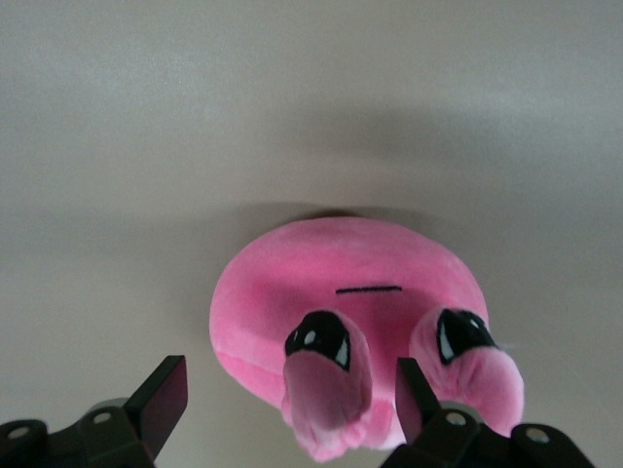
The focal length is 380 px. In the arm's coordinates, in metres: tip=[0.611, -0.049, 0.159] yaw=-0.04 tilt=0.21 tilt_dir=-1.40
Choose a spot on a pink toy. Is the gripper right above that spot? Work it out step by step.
Pink toy: pixel (325, 299)
Where the gripper would land: (290, 381)
Gap right in the image ≈ 0.018 m
Gap up in the image ≈ 0.018 m
Image right, in the arm's axes = (cos(yaw), sin(yaw)) = (cos(-0.04), sin(-0.04)) = (0.999, -0.040)
Image up, in the arm's axes = (-sin(yaw), cos(yaw)) = (0.040, 0.999)
Move = gap right × image right + gap up × image up = 0.018 × (0.999, -0.040) + 0.018 × (0.040, 0.999) = (0.019, 0.017) m
Target = tip + move = (0.611, -0.049) + (0.019, 0.017) = (0.630, -0.032) m
Length of the move = √(0.019² + 0.017²) = 0.025 m
Lined up (within 0.02 m)? 0.025 ≥ 0.02, so no
